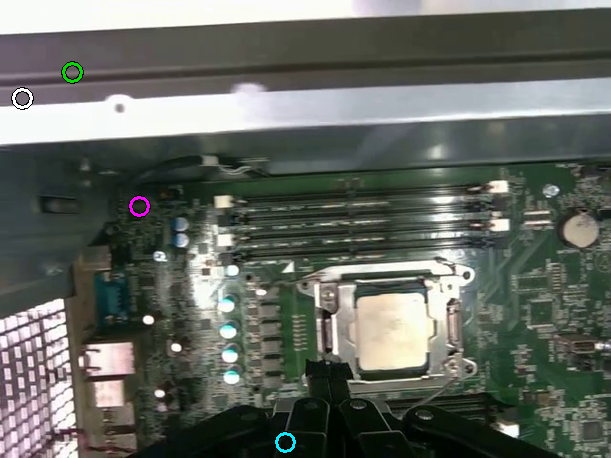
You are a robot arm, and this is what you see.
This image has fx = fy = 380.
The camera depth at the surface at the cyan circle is 8.8cm.
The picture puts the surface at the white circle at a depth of 6.7cm.
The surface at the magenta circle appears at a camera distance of 21.9cm.
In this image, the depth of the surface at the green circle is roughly 6.7cm.
